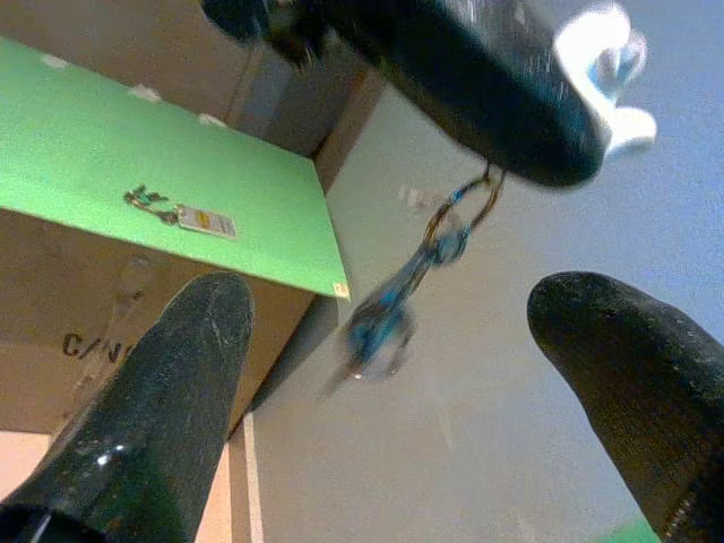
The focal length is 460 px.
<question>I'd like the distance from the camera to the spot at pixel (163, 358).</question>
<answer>Somewhere near 0.067 meters.</answer>
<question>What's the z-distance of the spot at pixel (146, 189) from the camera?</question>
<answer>0.635 meters, roughly.</answer>
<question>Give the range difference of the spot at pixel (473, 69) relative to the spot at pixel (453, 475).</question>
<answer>That's about -0.330 meters.</answer>
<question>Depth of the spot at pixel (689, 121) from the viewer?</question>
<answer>Roughly 0.324 meters from the viewpoint.</answer>
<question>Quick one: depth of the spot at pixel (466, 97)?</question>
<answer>Roughly 0.111 meters from the viewpoint.</answer>
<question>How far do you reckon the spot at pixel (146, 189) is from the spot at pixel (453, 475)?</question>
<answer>I get 0.537 meters.</answer>
